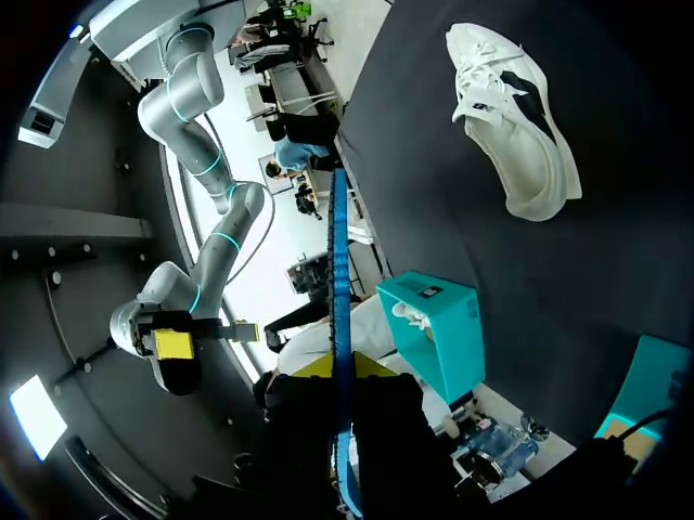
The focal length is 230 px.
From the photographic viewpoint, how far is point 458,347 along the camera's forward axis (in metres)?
0.473

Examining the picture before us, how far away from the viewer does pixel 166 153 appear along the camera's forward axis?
227.3 cm

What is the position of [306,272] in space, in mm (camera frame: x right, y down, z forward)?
(-499, 87, 2917)

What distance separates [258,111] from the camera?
274.1 centimetres

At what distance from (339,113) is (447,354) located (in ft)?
10.188

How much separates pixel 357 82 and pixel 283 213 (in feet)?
9.033

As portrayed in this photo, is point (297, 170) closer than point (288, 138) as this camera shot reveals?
No

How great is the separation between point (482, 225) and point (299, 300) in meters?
3.113

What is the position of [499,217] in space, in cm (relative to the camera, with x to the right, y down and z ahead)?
(26.8, -8.5, 32.7)

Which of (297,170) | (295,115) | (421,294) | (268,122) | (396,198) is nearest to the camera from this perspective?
(421,294)

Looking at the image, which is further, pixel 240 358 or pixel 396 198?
pixel 240 358

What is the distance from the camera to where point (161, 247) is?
2.459 m

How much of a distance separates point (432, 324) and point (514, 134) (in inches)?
15.34

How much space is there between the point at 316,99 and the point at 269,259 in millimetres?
2512

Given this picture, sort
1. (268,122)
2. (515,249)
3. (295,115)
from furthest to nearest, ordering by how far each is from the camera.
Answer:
(295,115) → (268,122) → (515,249)

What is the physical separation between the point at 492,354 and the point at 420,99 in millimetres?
619

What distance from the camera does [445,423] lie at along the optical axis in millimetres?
2071

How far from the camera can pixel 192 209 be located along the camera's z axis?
2.844m

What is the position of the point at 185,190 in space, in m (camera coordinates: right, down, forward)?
(-2.443, -1.162, 2.759)

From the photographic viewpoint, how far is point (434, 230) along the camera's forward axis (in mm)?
555

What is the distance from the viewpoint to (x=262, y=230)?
3.086m

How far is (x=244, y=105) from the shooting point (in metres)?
2.777

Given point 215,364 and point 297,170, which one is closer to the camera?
point 297,170
